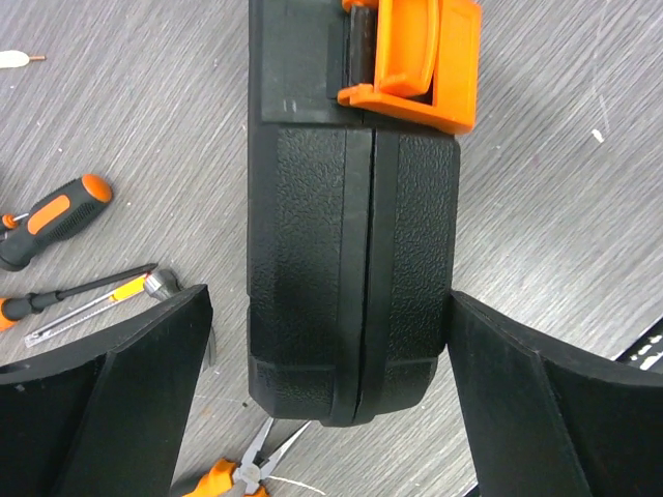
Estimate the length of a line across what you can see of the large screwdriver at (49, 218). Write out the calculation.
Real span ≈ 2.9 cm
Edges: (39, 202), (63, 239)
Apparent span = √((63 - 39)² + (239 - 202)²) = 44 px
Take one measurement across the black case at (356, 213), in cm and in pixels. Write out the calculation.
Real span ≈ 6.5 cm
Edges: (249, 212), (455, 214)
Apparent span = √((455 - 249)² + (214 - 212)²) = 206 px
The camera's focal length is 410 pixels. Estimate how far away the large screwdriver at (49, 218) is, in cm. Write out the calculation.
Distance from the camera = focal length × real span / apparent span = 410 × 2.9 / 44 = 27.0 cm
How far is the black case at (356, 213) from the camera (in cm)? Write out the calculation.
Distance from the camera = focal length × real span / apparent span = 410 × 6.5 / 206 = 12.9 cm
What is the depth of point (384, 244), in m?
0.124
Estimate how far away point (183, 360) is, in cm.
12.2
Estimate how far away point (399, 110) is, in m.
0.113
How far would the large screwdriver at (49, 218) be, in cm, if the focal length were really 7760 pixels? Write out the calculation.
Distance from the camera = focal length × real span / apparent span = 7760 × 2.9 / 44 = 511.5 cm
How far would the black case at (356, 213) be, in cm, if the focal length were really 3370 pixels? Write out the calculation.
Distance from the camera = focal length × real span / apparent span = 3370 × 6.5 / 206 = 106.3 cm
